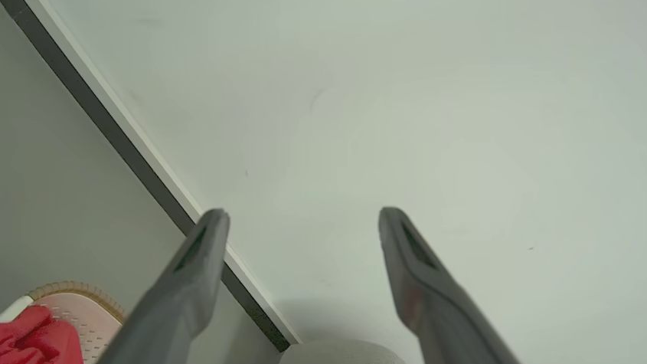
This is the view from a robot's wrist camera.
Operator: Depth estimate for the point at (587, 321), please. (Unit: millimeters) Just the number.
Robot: 773
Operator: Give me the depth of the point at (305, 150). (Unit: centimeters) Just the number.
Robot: 63.3
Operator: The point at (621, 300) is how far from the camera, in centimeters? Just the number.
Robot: 73.4
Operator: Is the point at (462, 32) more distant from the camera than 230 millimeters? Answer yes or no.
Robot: Yes.
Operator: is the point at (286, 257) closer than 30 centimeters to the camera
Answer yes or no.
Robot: No.
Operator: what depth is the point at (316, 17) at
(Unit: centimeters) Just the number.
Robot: 52.5
